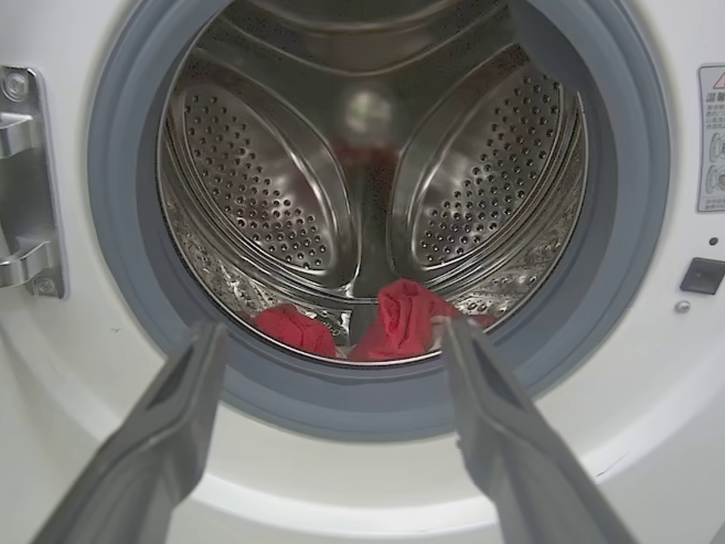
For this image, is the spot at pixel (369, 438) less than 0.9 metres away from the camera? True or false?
True.

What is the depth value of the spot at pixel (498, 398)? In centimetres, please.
8.2 centimetres or so.

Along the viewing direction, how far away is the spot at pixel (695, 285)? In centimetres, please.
Depth: 34.4 centimetres.

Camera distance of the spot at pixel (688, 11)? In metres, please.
That's 0.279 metres.

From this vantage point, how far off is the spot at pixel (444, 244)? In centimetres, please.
Estimated at 75.4 centimetres.

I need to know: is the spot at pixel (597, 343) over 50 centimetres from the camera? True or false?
False.

